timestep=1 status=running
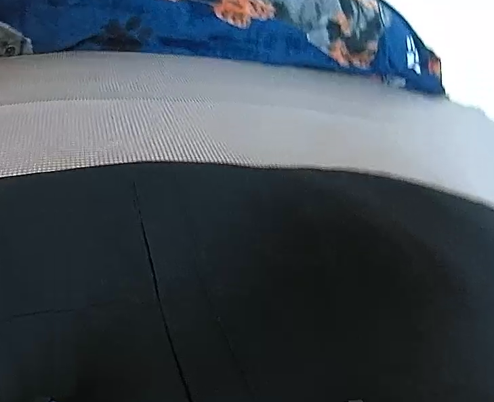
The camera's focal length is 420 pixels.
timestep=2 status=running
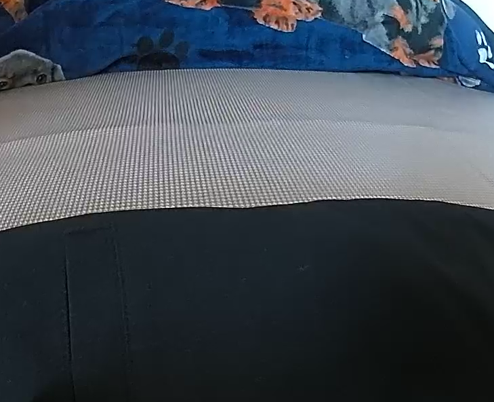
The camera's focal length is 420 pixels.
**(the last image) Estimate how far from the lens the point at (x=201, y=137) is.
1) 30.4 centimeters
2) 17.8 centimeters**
1

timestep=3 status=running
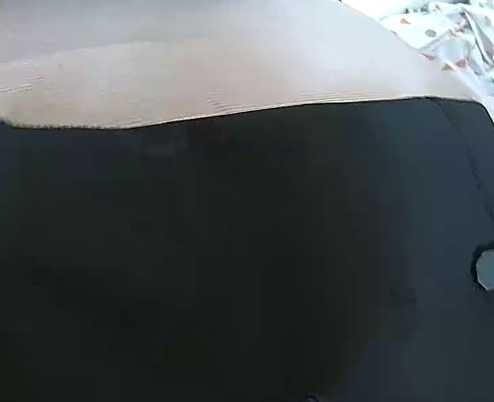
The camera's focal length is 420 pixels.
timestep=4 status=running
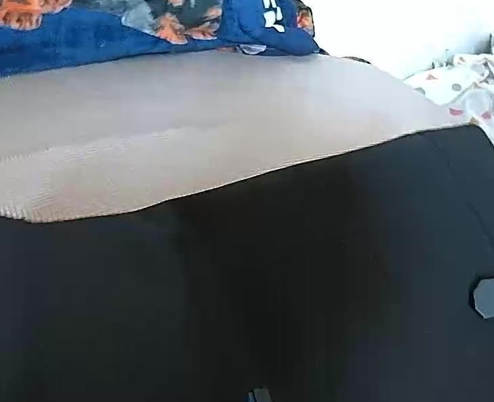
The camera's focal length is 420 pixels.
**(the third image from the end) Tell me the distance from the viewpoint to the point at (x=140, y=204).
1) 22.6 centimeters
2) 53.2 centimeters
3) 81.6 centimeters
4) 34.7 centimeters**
1

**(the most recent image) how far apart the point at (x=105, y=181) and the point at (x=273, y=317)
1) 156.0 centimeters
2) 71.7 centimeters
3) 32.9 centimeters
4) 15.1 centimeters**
4

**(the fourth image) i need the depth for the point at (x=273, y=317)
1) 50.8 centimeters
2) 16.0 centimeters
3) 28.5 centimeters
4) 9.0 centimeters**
2

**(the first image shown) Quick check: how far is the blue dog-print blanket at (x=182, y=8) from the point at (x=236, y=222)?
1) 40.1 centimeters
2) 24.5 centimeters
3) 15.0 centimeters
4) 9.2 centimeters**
1

